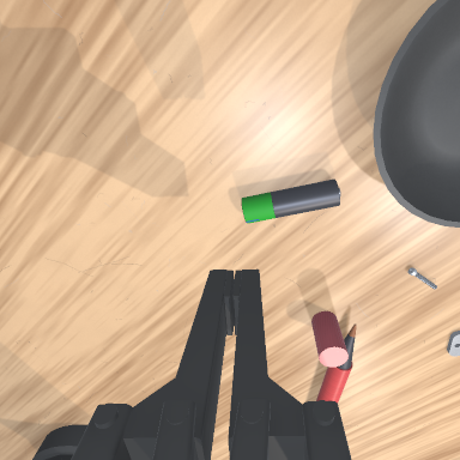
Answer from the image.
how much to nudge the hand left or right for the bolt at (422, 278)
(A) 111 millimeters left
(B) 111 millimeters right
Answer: B
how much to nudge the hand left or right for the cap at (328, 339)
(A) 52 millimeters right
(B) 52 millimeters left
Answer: A
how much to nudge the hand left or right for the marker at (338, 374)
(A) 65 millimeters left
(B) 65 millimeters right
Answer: B
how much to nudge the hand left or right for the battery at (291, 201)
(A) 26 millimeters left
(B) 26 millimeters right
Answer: B
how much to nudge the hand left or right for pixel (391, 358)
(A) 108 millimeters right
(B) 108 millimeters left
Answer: A
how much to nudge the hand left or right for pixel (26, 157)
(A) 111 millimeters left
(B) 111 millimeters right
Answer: A
